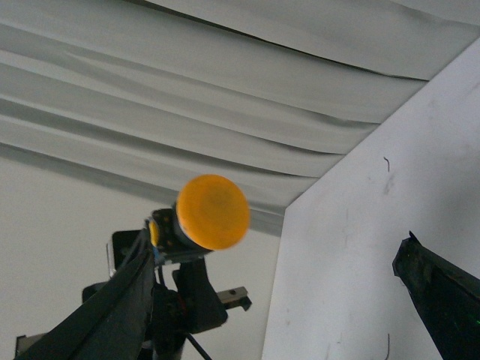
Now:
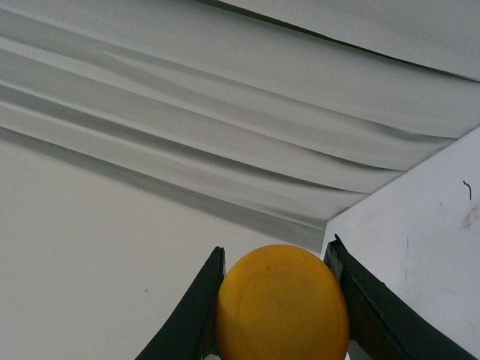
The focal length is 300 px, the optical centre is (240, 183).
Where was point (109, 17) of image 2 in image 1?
[72, 21]
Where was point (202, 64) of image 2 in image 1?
[159, 63]
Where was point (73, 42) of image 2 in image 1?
[35, 44]
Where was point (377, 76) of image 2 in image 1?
[308, 72]
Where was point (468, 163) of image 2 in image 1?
[387, 142]
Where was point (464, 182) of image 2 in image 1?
[384, 158]
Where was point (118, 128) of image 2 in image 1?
[81, 126]
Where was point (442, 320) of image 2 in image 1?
[370, 270]
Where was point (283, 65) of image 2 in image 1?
[229, 63]
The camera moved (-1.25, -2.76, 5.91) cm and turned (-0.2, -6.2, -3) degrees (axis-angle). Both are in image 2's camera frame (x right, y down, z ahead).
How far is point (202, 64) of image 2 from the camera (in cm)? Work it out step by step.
In image 1: (159, 63)
Lens distortion: small
With the camera's turn undone = (159, 63) rotated by (0.2, 6.2, 3) degrees = (199, 61)
Shift in x = 199 - 202 = -3 px, too small to triangulate
Depth ≈ 38.2 cm
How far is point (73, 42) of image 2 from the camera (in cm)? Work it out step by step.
In image 1: (35, 44)
Lens distortion: small
With the camera's turn undone = (35, 44) rotated by (0.2, 6.2, 3) degrees = (86, 42)
Shift in x = 86 - 73 = 13 px
Pixels from centre = 86 - 240 = -154 px
Depth = (focal length × move right - pixels from centre × move ahead) / shift = (300 × (-1.25) - (-154) × 5.91) / 13 = (-375 - (-910.14)) / 13 = 535.14 / 13 = 41.2 cm
